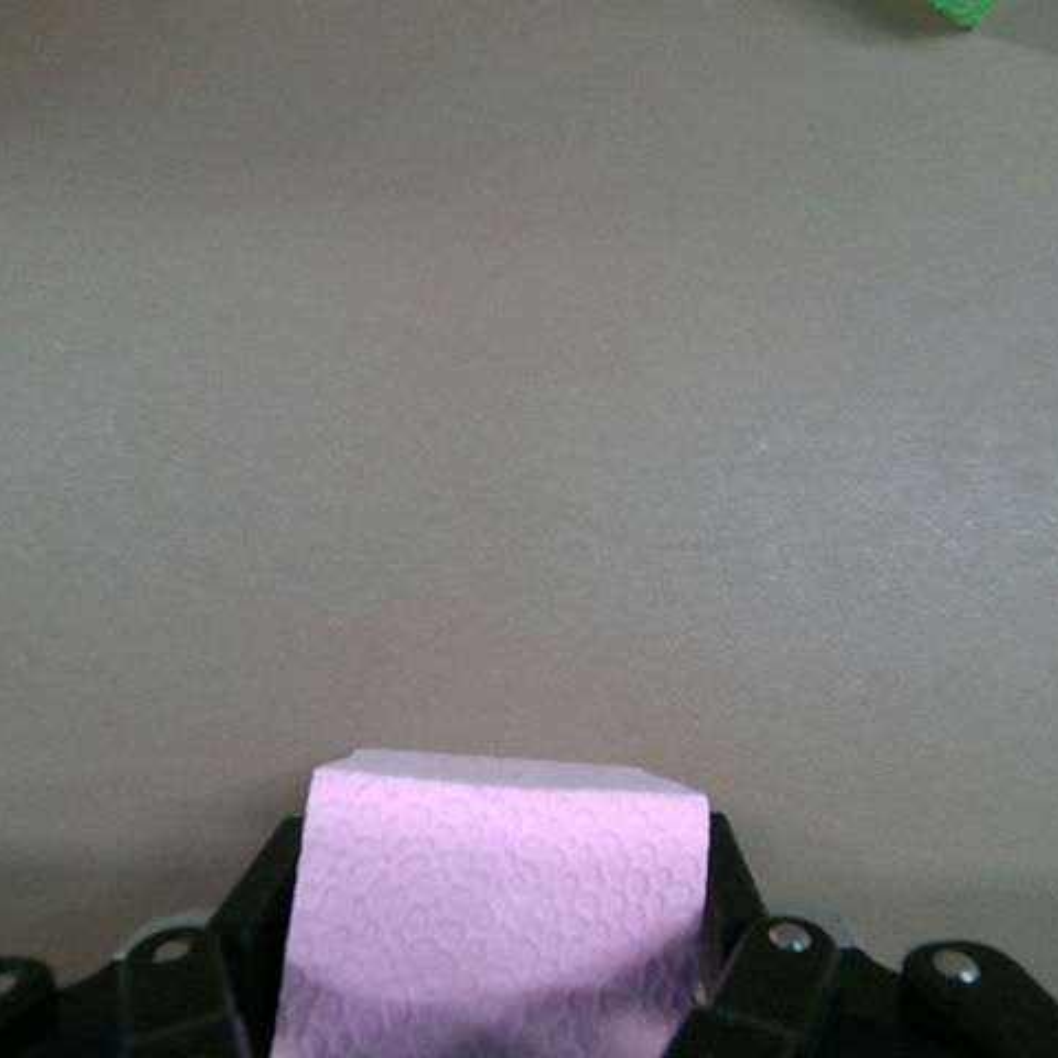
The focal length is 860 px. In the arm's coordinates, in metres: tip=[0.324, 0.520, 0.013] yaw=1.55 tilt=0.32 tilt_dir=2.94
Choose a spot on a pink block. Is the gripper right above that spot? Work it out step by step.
Pink block: pixel (497, 909)
Spot straight below the gripper: (506, 842)
Gap right in the image ≈ -0.002 m
Gap up in the image ≈ -0.004 m
Image right, in the arm's axes = (cos(yaw), sin(yaw)) = (cos(1.55), sin(1.55)) = (0.021, 1.000)
Image up, in the arm's axes = (-sin(yaw), cos(yaw)) = (-1.000, 0.021)
Move = gap right * image right + gap up * image up = -0.002 * (0.021, 1.000) + (-0.004) * (-1.000, 0.021) = (0.004, -0.002) m
New position = tip + move = (0.324, 0.520) + (0.004, -0.002) = (0.328, 0.518) m
Length of the move = sqrt(0.004^2 + (-0.002)^2) = 0.004 m
Lined up (within 0.02 m)? 0.004 < 0.02, so yes
